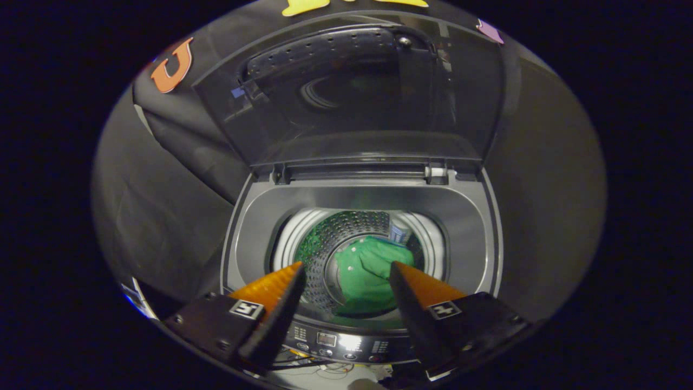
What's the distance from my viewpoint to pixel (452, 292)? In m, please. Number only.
0.078

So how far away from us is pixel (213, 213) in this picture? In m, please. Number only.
0.747

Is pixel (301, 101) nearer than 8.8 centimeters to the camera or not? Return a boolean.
false

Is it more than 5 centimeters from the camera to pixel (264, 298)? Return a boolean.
true

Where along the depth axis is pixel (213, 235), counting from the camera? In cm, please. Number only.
73.8

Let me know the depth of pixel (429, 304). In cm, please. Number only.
7.1

